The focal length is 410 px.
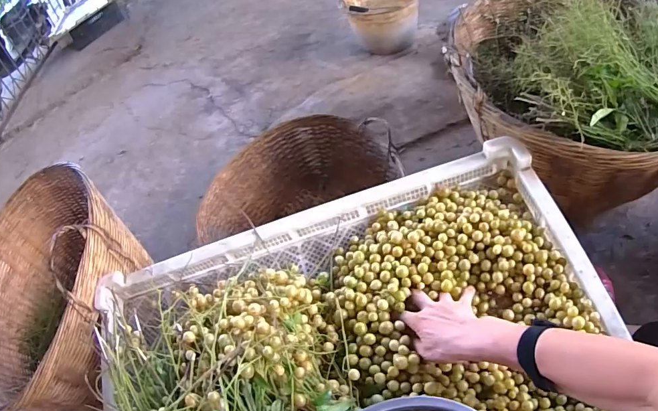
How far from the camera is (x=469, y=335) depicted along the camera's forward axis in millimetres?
431

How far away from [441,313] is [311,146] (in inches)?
28.57

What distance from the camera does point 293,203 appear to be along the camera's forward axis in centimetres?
111.6

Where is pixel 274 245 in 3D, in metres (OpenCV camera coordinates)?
(-0.091, 0.066, 0.682)

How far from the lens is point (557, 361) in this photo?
1.078 ft

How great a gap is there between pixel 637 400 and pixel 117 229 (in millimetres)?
936

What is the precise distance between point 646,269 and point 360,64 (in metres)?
1.115

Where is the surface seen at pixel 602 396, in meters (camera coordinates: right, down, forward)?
(0.238, 0.174, 0.280)

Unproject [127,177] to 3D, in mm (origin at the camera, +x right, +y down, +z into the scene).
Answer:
(-812, -113, 1503)

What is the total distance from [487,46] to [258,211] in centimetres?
72.3

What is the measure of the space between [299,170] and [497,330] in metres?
0.837

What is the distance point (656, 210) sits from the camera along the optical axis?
2.670 ft

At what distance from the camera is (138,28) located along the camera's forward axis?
231.5 centimetres

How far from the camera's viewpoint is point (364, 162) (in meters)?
1.034

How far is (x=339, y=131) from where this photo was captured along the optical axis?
1.043 metres

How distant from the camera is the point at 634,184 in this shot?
1.889 ft

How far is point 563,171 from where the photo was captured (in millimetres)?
621
